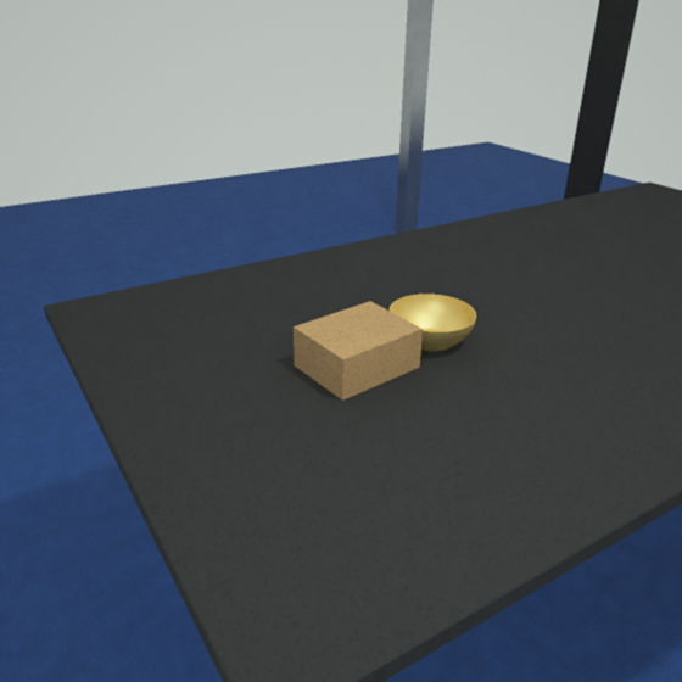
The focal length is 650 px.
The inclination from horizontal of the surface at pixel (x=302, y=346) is 90°.
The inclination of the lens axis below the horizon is 29°.
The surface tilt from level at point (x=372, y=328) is 0°.
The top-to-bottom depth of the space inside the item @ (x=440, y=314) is 5.6 centimeters.
